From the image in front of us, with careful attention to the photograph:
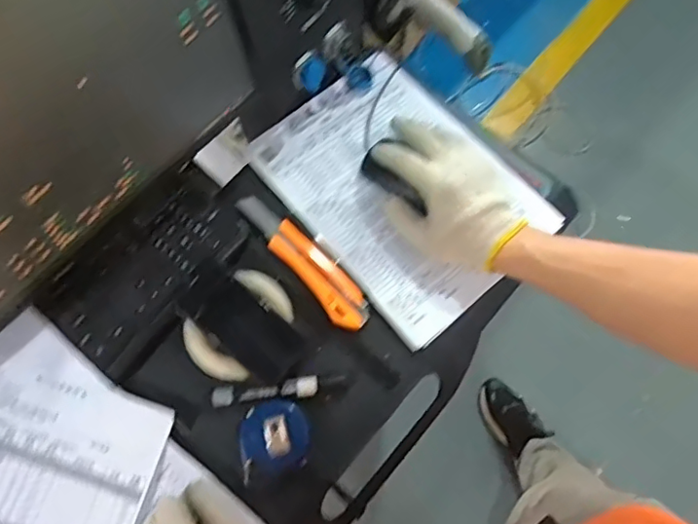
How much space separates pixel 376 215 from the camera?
626mm

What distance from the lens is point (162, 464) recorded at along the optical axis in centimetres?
52.3

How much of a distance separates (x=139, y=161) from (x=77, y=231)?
0.626 ft

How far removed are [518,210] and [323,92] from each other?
26.3cm

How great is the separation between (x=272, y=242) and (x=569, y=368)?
0.987 meters

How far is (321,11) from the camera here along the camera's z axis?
0.598 meters

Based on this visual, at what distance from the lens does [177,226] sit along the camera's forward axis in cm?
59.6

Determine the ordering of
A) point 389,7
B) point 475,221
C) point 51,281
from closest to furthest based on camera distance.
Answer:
1. point 51,281
2. point 475,221
3. point 389,7

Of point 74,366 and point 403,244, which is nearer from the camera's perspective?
point 74,366

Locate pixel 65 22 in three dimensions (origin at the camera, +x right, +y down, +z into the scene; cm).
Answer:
(-31.7, -26.8, 61.7)

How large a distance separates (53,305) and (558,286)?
50.1 centimetres

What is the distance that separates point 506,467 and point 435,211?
99.1 cm

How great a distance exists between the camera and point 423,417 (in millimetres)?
610

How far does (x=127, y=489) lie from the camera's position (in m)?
0.512

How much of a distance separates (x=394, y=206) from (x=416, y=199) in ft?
0.082

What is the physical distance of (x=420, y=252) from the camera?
603mm

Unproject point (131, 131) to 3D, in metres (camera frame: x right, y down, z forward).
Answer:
(-0.260, -0.157, 0.664)

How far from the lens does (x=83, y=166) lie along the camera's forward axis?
65.5cm

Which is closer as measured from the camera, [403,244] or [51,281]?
[51,281]

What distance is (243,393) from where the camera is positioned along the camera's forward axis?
54.4 cm

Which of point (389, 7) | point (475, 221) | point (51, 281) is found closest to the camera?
point (51, 281)

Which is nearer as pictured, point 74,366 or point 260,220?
point 74,366

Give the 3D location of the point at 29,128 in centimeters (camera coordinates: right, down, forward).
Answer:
(-36.6, -15.4, 62.8)
